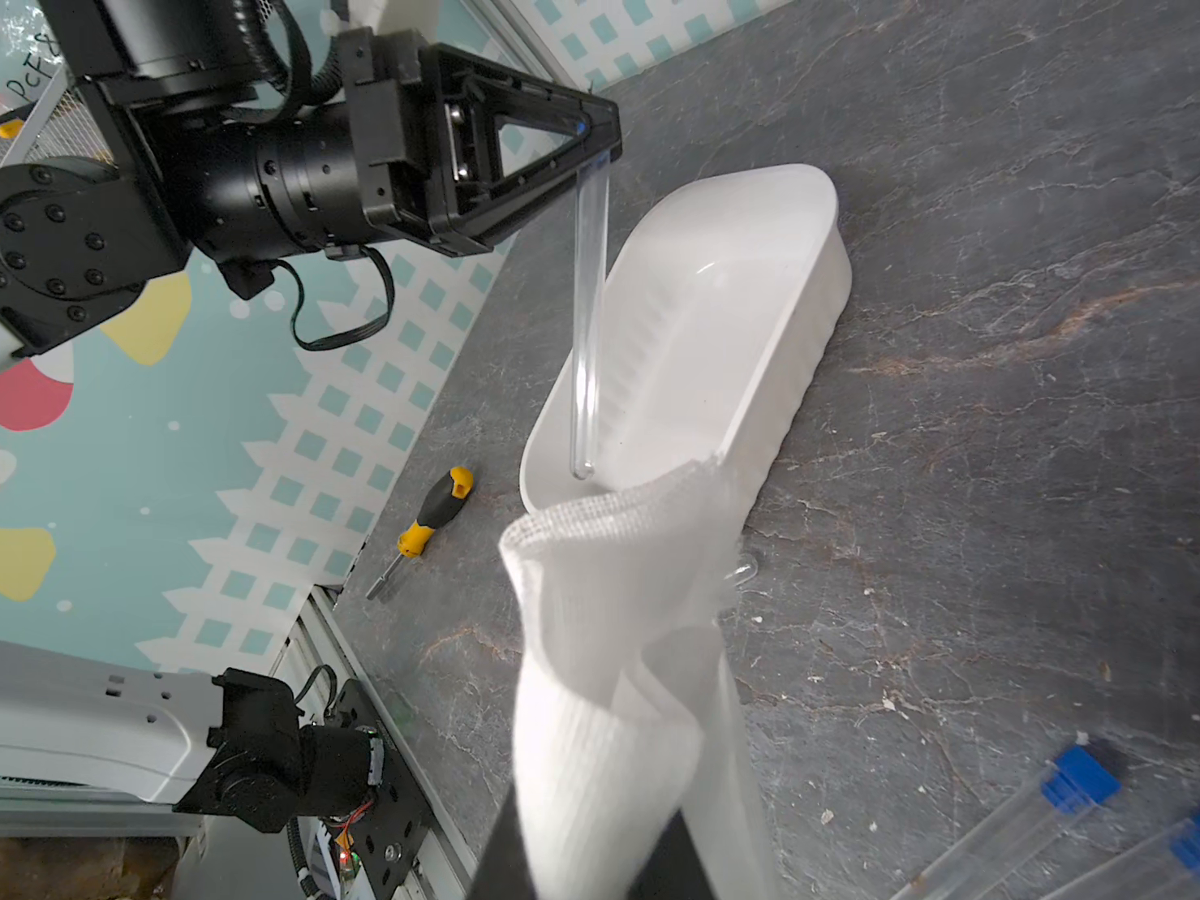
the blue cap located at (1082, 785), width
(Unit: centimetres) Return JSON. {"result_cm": 2.1}
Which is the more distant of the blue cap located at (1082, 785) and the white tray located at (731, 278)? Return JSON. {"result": "white tray"}
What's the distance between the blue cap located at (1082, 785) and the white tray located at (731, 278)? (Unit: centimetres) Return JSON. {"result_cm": 33.1}
